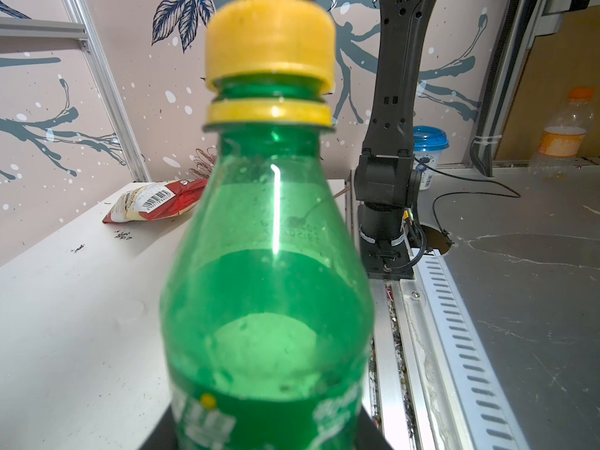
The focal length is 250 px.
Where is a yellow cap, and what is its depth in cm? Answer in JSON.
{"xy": [265, 36], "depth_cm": 4.7}
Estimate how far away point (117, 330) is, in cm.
36.4
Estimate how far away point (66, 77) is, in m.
0.70
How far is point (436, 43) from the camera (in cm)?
54.3
